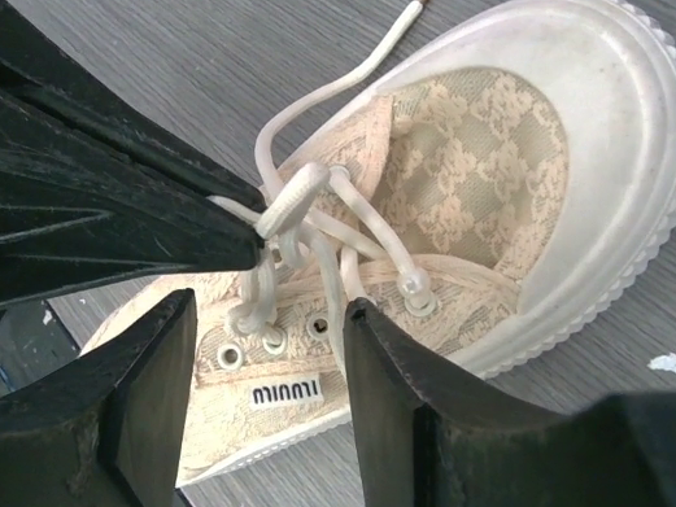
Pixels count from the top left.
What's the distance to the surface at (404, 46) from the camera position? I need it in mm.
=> 217 mm
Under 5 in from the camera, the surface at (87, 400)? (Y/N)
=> Y
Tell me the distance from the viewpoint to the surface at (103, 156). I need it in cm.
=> 11.2 cm
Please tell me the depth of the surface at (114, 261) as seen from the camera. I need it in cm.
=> 13.9 cm
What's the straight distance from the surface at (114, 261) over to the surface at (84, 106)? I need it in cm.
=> 4.2 cm
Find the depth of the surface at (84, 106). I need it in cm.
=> 11.3 cm
